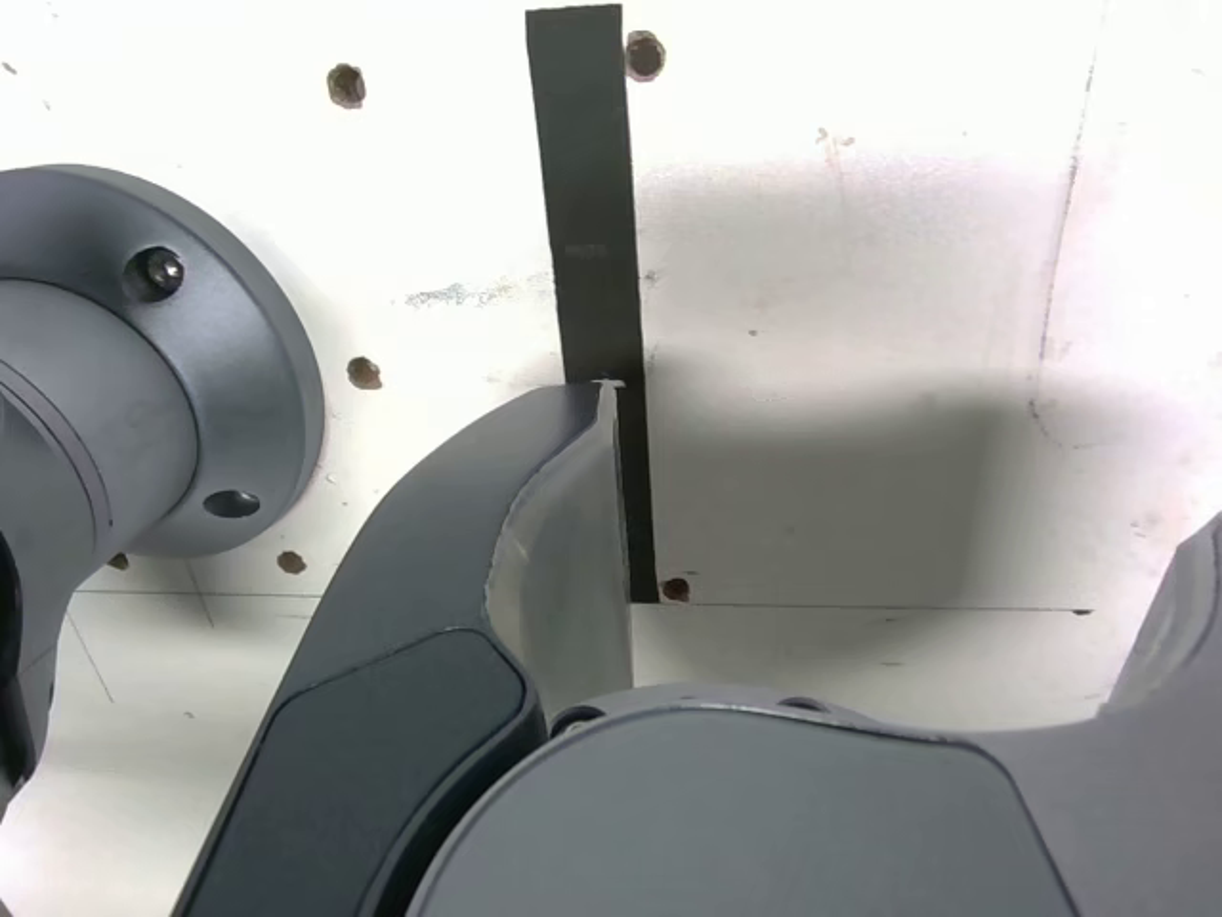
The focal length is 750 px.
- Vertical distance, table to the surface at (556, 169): 0.0 inches
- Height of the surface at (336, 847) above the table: 5.4 inches
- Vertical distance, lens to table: 6.8 inches
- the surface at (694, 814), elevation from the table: 5.3 inches
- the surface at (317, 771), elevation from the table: 5.1 inches
